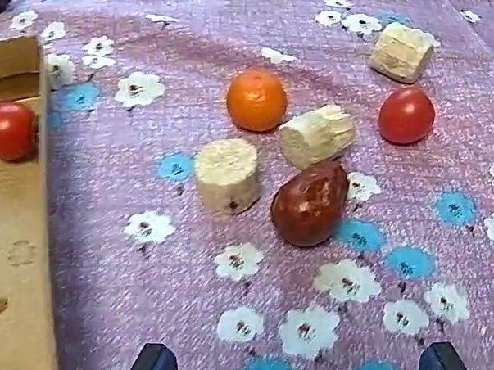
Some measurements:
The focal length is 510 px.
Across the image, toward the red tomato at [405, 115], which way does the orange at [256, 93] need to go? Left or right?
right
Is the measured width of the orange at [256, 93] above 5 cm? True or false?
false
Is the red tomato at [405, 115] narrow enough to fit between the fingers when they open to 5.6 cm? True or false?
true
